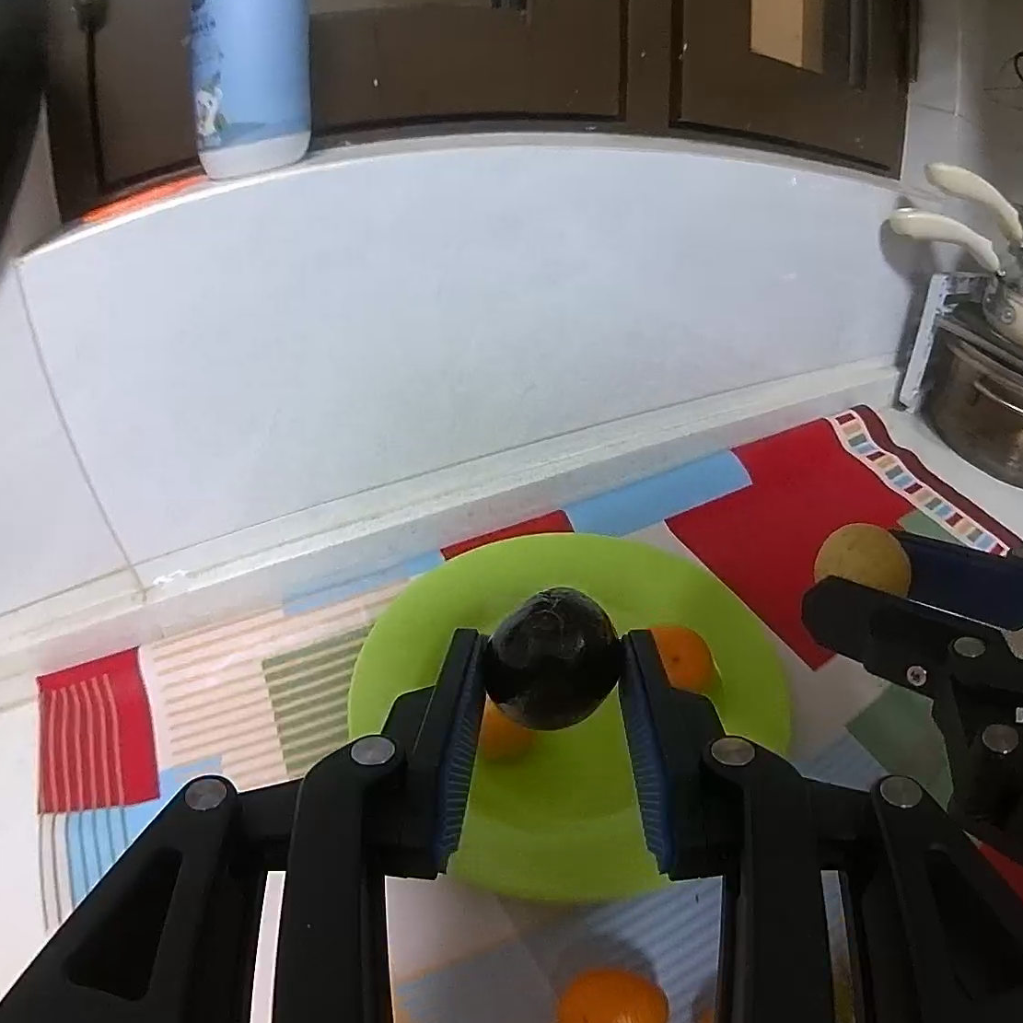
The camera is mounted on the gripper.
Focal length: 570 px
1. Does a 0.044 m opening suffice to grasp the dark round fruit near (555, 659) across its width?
Yes.
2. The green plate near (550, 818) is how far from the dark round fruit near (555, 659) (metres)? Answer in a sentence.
Taking depth into account, the dark round fruit near (555, 659) and the green plate near (550, 818) are 0.161 m apart.
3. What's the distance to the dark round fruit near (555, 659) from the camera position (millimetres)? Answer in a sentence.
The dark round fruit near (555, 659) appears at a camera distance of 104 mm.
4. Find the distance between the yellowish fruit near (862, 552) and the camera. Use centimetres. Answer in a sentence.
The distance between the lens and the yellowish fruit near (862, 552) is 12.9 cm.
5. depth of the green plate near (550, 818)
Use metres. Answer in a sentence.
The green plate near (550, 818) is at a depth of 0.222 m.
